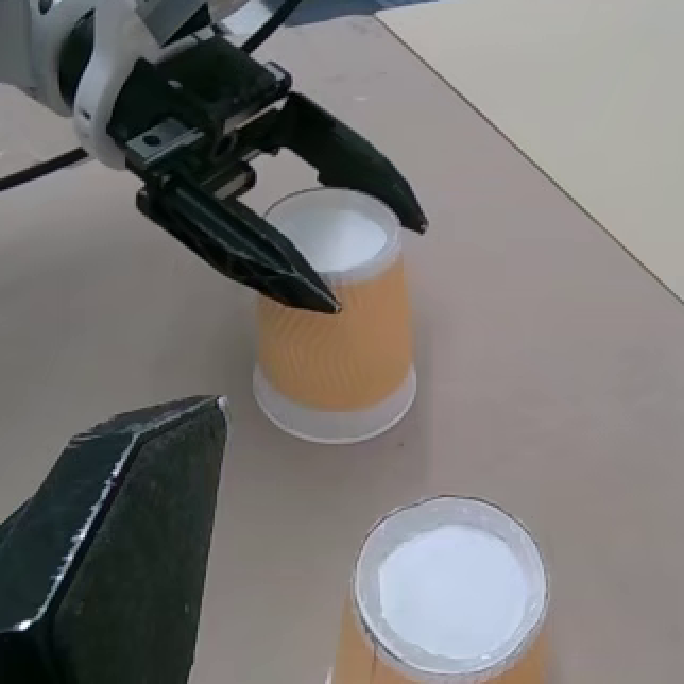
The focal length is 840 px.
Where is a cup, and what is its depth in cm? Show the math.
Location: (336, 383)
Opposite edges: (334, 187), (334, 442)
Size in pixels = 442 - 187 = 255 px
Actual size: about 10.5 cm
Distance = focal length * actual size / size in pixels = 840 * 10.5 / 255 = 34.6 cm
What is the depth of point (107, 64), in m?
0.282
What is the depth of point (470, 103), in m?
0.569
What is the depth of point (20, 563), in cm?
6.1
